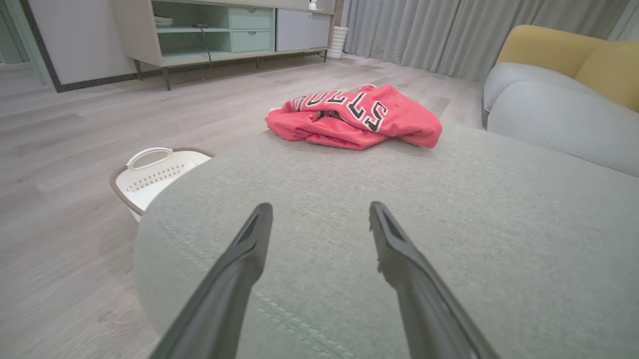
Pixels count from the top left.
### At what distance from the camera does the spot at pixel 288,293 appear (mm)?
173 millimetres

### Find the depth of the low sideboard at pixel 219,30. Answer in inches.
64.6 inches

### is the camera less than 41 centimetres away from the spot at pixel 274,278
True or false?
True

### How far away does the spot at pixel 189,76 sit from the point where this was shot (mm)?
1824 millimetres

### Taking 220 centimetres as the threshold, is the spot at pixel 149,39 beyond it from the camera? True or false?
False

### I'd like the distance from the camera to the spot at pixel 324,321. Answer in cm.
16.2 centimetres

